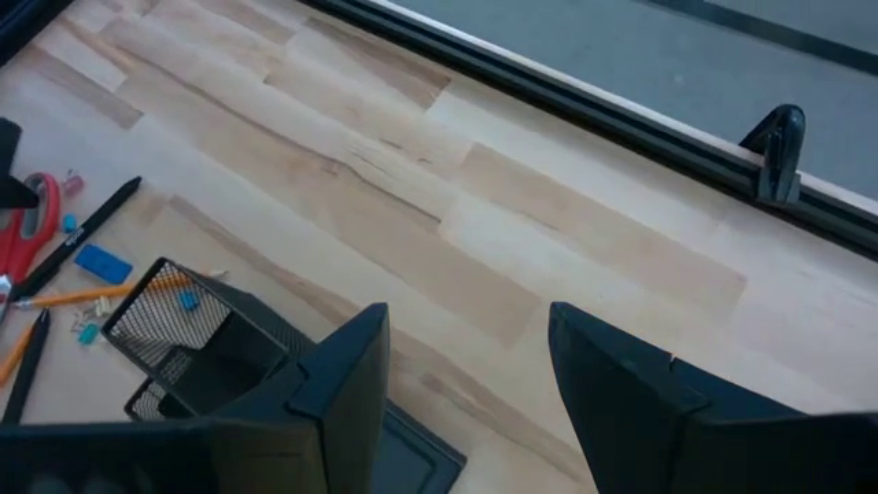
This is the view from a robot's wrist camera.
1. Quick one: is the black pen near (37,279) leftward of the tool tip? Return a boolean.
True
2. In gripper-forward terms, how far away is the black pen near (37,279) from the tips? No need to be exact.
~10 inches.
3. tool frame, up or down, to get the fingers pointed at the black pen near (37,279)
Down.
